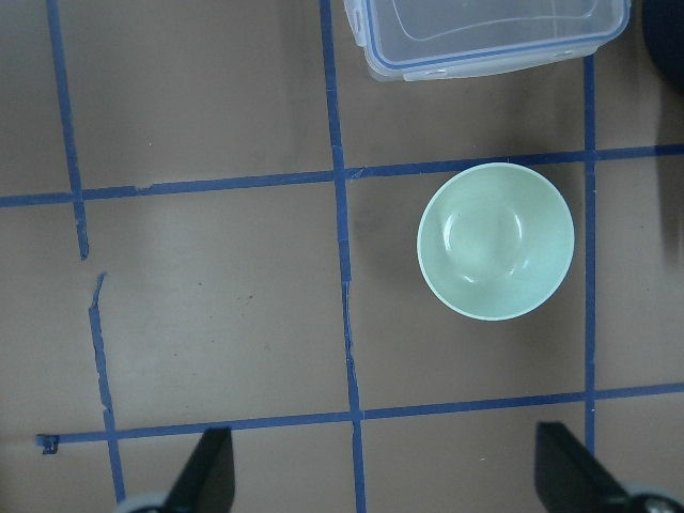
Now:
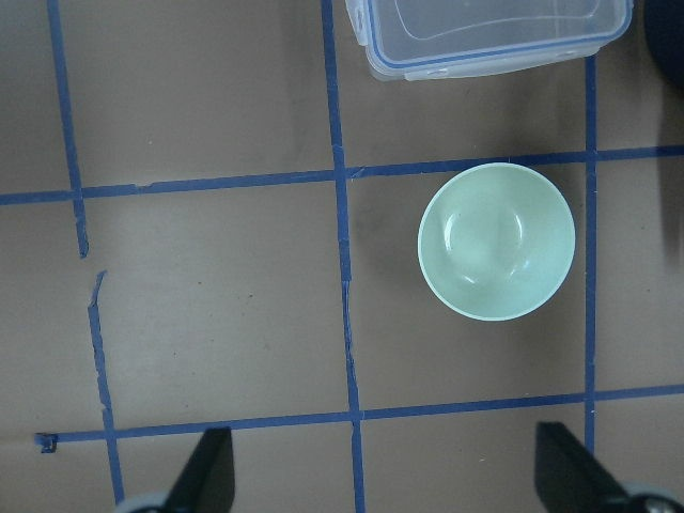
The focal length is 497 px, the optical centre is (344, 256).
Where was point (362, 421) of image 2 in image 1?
[363, 421]
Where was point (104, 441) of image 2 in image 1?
[105, 442]
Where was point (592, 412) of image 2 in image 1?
[592, 410]
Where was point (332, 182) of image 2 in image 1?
[332, 182]
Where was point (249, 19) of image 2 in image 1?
[248, 21]
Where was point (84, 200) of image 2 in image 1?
[85, 202]
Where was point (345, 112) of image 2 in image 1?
[344, 113]
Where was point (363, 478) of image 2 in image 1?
[364, 477]
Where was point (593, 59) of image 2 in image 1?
[591, 59]
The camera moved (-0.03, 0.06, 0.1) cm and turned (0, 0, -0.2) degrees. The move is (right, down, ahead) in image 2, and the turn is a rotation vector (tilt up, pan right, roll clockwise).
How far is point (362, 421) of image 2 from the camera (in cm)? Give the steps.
Match in image 1: (363, 421)
Lens distortion: small
Without the rotation = (363, 421) rotated by (0, 0, 0.2) degrees = (362, 421)
Parallax in x = 362 - 362 = 0 px, too small to triangulate
Estimated depth ≈ 50.1 cm
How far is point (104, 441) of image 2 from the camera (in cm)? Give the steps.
Match in image 1: (105, 442)
Lens distortion: small
Without the rotation = (105, 442) rotated by (0, 0, 0.2) degrees = (104, 441)
Parallax in x = 104 - 104 = 0 px, too small to triangulate
Estimated depth ≈ 49.9 cm
